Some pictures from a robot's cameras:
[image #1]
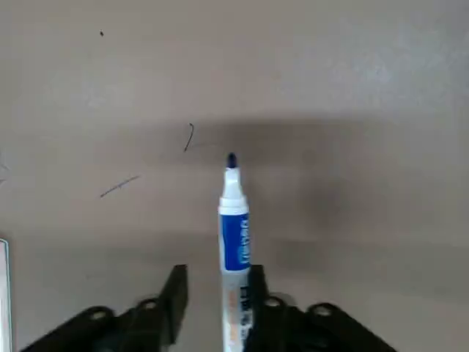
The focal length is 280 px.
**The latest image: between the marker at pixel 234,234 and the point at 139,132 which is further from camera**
the point at 139,132

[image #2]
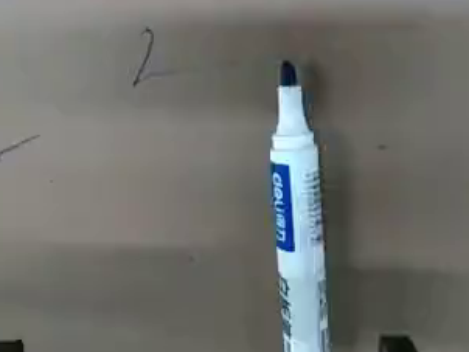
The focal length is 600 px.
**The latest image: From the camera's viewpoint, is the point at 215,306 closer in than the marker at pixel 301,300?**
nope

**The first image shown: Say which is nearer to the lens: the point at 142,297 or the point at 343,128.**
the point at 343,128

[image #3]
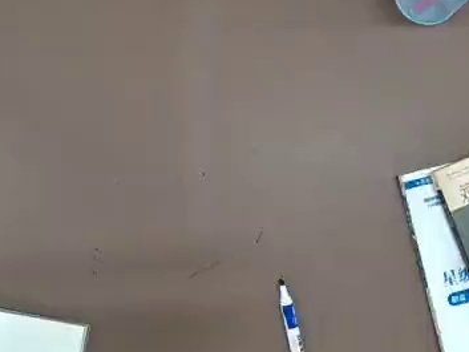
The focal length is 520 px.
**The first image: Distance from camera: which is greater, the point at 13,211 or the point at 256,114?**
the point at 13,211

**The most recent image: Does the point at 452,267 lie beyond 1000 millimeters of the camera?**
nope

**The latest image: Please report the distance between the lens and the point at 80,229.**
617 millimeters

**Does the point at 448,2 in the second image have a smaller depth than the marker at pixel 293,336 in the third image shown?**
yep

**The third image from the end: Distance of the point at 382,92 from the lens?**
158 millimeters

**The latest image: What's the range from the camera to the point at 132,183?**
617 millimeters

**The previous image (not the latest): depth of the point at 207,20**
190 millimeters

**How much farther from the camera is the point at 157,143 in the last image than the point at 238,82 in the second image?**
426 millimeters

